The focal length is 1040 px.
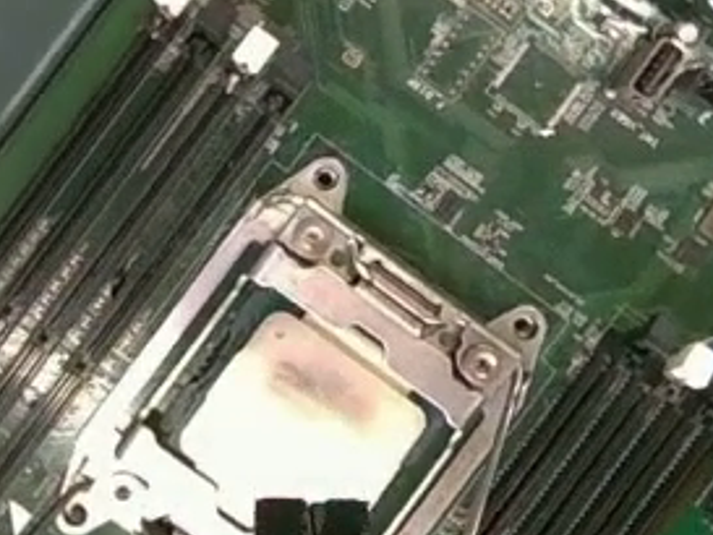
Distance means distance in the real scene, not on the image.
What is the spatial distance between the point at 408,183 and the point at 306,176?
0.91 inches

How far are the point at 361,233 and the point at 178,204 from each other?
4.1cm

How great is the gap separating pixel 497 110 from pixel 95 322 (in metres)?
0.102

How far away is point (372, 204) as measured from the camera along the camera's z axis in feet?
0.769

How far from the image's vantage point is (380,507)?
0.238m

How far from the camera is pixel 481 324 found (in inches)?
9.35

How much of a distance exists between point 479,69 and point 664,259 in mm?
60

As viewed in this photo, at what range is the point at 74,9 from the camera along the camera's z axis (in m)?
0.212

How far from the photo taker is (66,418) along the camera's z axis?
231 mm

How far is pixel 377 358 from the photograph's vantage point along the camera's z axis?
0.231 meters

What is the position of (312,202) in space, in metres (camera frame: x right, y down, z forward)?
(-0.010, -0.015, 0.228)

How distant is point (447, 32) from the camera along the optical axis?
0.762 ft

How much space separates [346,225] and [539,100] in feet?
0.172

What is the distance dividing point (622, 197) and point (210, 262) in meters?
0.094

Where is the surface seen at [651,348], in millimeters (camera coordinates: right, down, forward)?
(62, 16, 229)

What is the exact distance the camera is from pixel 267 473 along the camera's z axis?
23.0cm

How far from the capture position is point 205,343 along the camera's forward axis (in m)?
0.231

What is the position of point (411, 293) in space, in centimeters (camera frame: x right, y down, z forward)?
(1.2, 0.5, 23.1)
